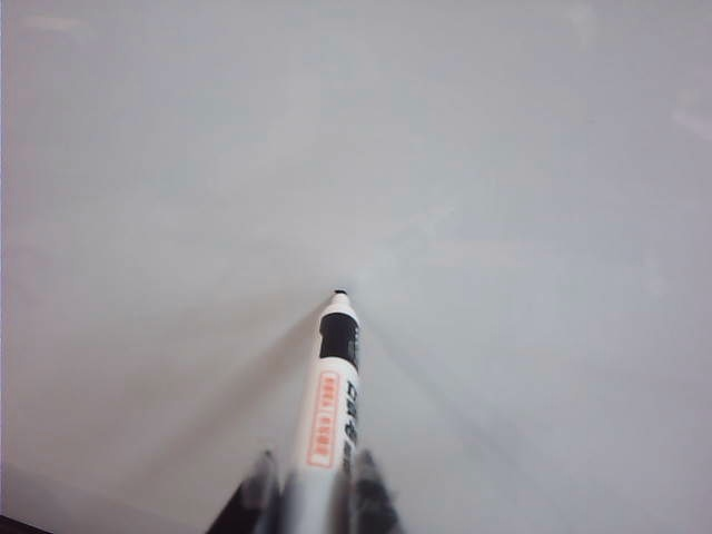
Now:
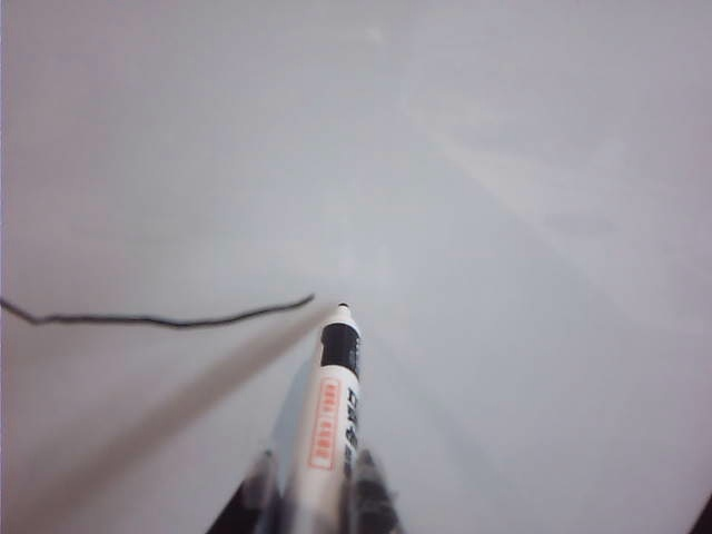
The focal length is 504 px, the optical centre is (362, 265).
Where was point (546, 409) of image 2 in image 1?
out of view
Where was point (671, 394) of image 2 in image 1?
out of view
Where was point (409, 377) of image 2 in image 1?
out of view
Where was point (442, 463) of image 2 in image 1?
out of view
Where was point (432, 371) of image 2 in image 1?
out of view
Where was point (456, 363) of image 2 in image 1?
out of view
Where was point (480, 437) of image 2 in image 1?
out of view
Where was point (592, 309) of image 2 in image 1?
out of view
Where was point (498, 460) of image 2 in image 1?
out of view
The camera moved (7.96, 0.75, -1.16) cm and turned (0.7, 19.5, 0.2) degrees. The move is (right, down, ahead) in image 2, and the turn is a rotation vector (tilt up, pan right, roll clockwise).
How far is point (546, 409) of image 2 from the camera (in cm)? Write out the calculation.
Match in image 1: out of view, so can't triangulate
Depth ≈ 21.9 cm
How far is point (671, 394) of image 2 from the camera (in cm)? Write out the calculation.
Match in image 1: out of view, so can't triangulate
Depth ≈ 22.0 cm
